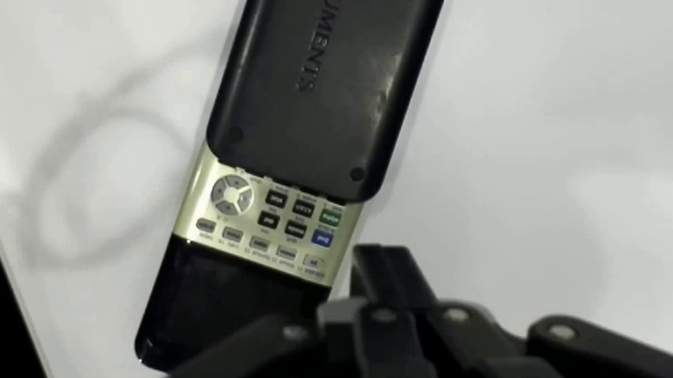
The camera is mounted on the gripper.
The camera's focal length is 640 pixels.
**Question:** Say whether the spot at <321, 150> is located less than 53 cm from the camera that shot this.
**Answer:** yes

**Question:** Depth of the cover at <341, 32> from the viewer, in cm? Round it.
**Answer:** 28

**Question:** Tell me the distance between the camera and the spot at <420, 12>. Use cm. Round it.
**Answer:** 29

**Question:** Estimate the camera's range to the calculator at <267, 222>. Use cm. Round it.
**Answer:** 29

**Question:** Camera-to-spot at <411, 16> range, in cm? Round it.
**Answer:** 29

**Question:** Is it more than 20 cm from the camera to the spot at <216, 53>?
**Answer:** yes

